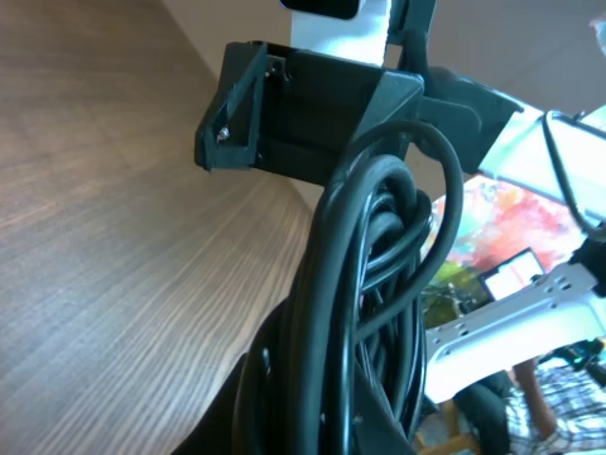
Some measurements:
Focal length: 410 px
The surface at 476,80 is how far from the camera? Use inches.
Roughly 32.0 in.
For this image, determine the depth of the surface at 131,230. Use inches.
Roughly 17.0 in.
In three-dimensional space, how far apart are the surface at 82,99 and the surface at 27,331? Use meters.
Roughly 0.296 m.
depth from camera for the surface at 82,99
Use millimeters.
Roughly 473 mm.
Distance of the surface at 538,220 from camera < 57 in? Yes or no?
No.
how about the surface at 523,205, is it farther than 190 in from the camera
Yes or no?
No.
